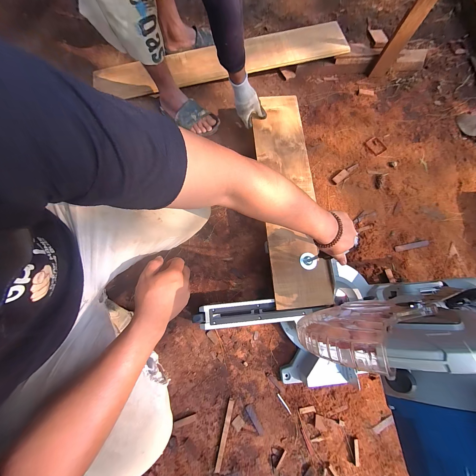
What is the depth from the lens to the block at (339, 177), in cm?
80.2
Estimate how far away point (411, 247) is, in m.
0.74
